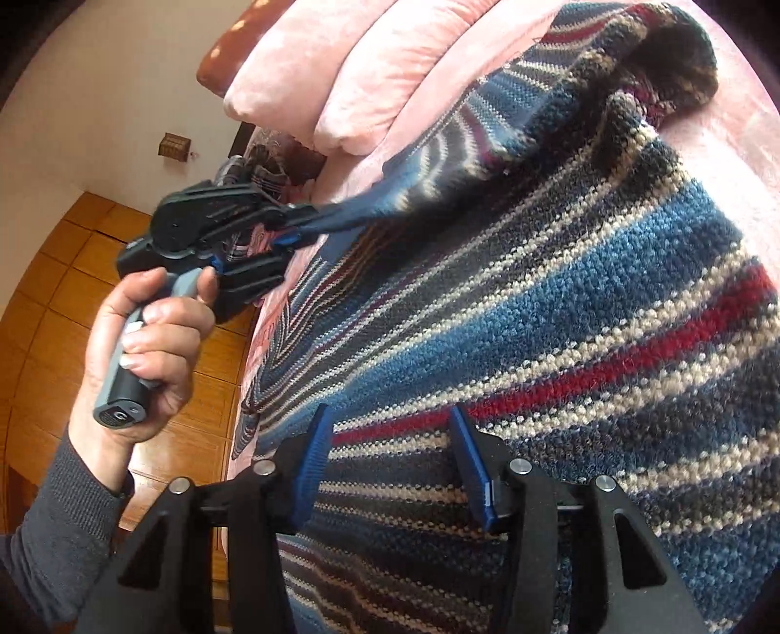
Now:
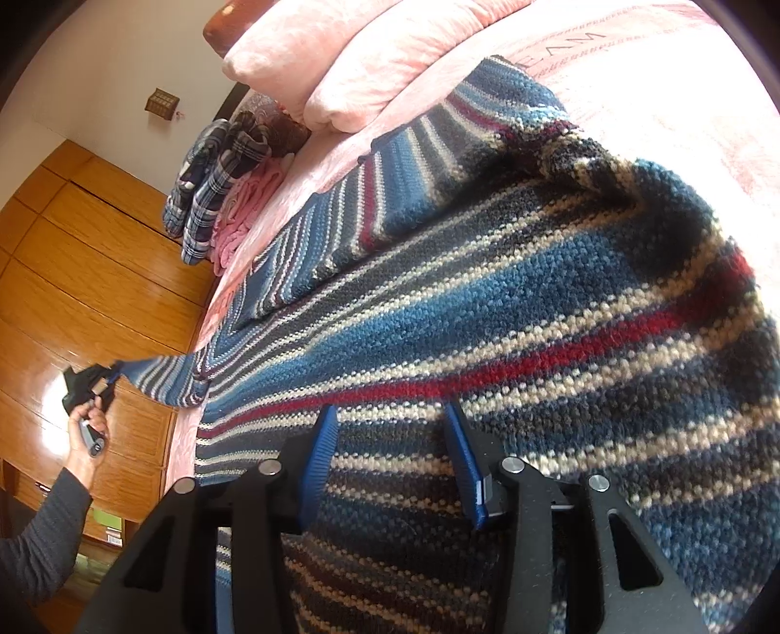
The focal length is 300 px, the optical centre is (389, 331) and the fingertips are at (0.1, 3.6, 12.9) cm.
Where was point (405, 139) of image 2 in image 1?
[415, 158]
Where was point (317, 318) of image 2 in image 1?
[352, 353]
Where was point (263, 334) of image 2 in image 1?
[305, 369]
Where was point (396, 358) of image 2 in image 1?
[421, 391]
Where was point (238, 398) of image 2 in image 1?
[287, 431]
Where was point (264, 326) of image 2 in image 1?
[305, 360]
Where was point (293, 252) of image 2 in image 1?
[325, 286]
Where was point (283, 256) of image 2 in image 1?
[316, 289]
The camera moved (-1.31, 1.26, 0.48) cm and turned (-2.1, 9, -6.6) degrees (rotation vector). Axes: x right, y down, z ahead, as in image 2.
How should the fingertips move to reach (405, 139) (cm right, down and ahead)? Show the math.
Match in image 1: (415, 158)
Lens distortion: too large to triangulate
Estimated depth ≈ 23.2 cm
Right of the camera ≈ 1.5 cm
Down from the camera ≈ -17.5 cm
Offset = (right, down, depth) - fingertips = (1.5, -17.5, 23.2) - (0.1, 3.6, 12.9) = (1.4, -21.1, 10.3) cm
If I closed now, would that point be between the fingertips? no
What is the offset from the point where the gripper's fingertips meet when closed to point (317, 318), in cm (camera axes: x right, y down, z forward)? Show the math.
Match in image 1: (352, 353)
Lens distortion: too large to triangulate
Estimated depth ≈ 22.7 cm
Right of the camera ≈ -5.6 cm
Down from the camera ≈ -1.0 cm
Offset = (right, down, depth) - fingertips = (-5.6, -1.0, 22.7) - (0.1, 3.6, 12.9) = (-5.7, -4.6, 9.8) cm
If I closed now, would that point be between the fingertips? no
